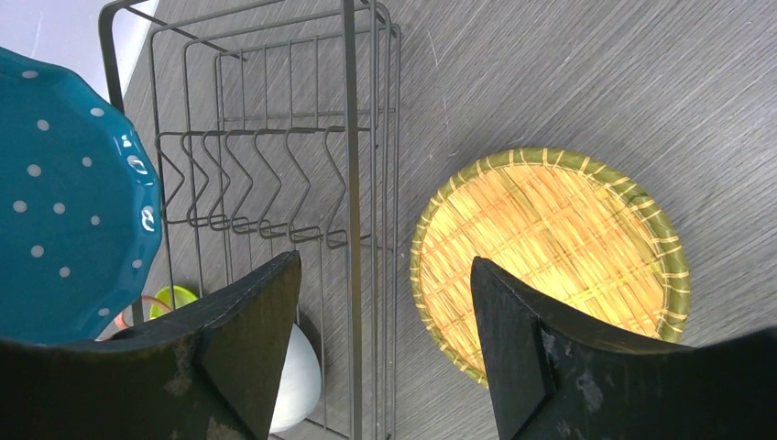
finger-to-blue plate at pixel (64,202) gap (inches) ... 10.7
